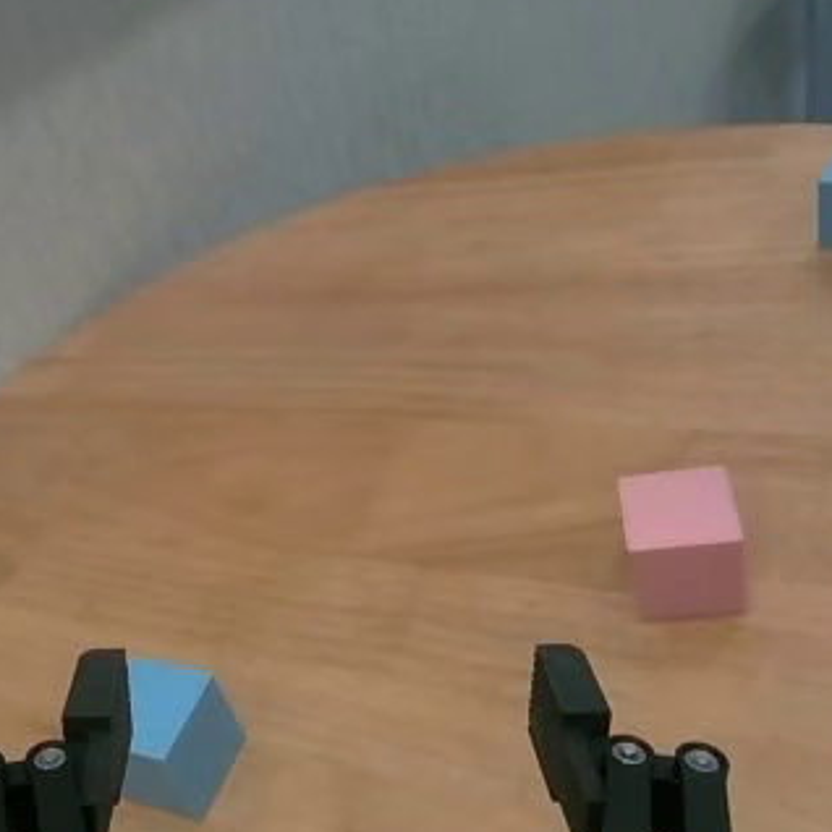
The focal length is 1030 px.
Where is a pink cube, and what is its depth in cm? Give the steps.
Location: (681, 519)
Edge pixels: (676, 473), (692, 615)
Apparent size = √((692 - 676)² + (615 - 473)²) = 143 px
True size ≈ 4.1 cm
Distance from the camera = focal length × true size / apparent size = 1030 × 4.1 / 143 = 29.5 cm
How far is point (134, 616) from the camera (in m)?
0.367
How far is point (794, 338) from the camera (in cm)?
37.3
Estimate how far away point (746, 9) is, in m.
1.132
